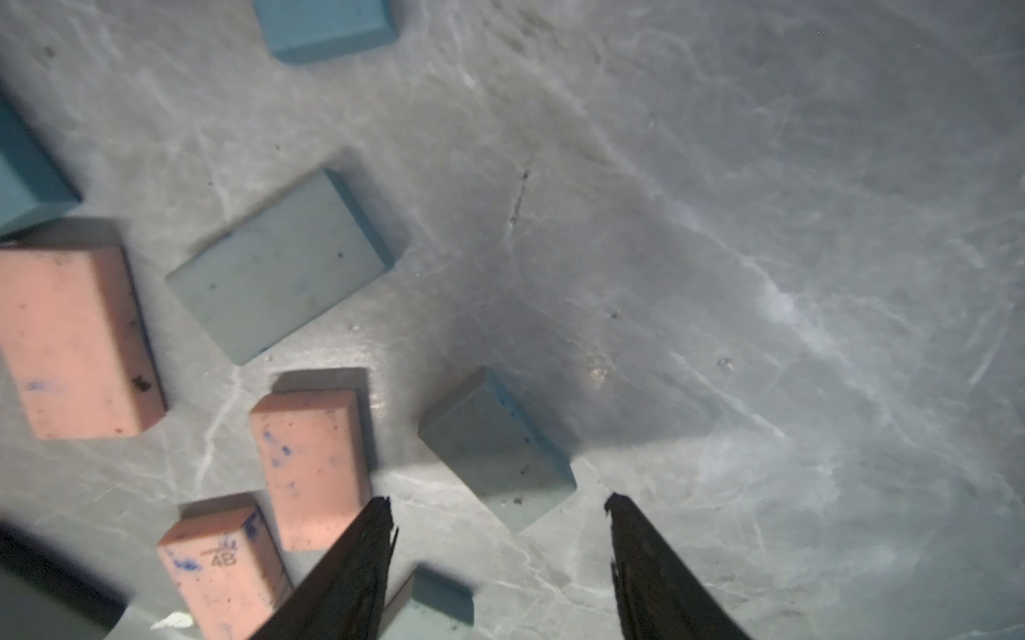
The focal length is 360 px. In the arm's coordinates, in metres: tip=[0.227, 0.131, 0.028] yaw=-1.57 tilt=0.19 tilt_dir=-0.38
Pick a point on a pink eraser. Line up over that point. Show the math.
Pink eraser: pixel (313, 466)
Going straight down, the gripper lands at: (501, 485)
Gap right in the picture ≈ -0.052 m
Gap up in the picture ≈ 0.010 m
Picture right, in the arm's axes = (cos(yaw), sin(yaw)) = (cos(-1.57), sin(-1.57)) = (0.001, -1.000)
Picture up, in the arm's axes = (-sin(yaw), cos(yaw)) = (1.000, 0.001)
Move = gap right × picture right + gap up × picture up = -0.052 × (0.001, -1.000) + 0.010 × (1.000, 0.001) = (0.010, 0.052) m
Target = tip + move = (0.227, 0.131) + (0.010, 0.052) = (0.237, 0.183) m
Length of the move = √(0.010² + 0.052²) = 0.053 m
Lined up before the move (within 0.02 m)? 0.053 ≥ 0.02, so no
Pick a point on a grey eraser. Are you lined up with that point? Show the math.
Grey eraser: pixel (494, 449)
Going straight down, the gripper lands at: (501, 485)
Gap right in the picture ≈ -0.002 m
Gap up in the picture ≈ 0.012 m
Picture right, in the arm's axes = (cos(yaw), sin(yaw)) = (cos(-1.57), sin(-1.57)) = (0.001, -1.000)
Picture up, in the arm's axes = (-sin(yaw), cos(yaw)) = (1.000, 0.001)
Move = gap right × picture right + gap up × picture up = -0.002 × (0.001, -1.000) + 0.012 × (1.000, 0.001) = (0.012, 0.002) m
Target = tip + move = (0.227, 0.131) + (0.012, 0.002) = (0.239, 0.133) m
Length of the move = √(0.012² + 0.002²) = 0.012 m
Lined up (within 0.02 m)? 0.012 < 0.02, so yes
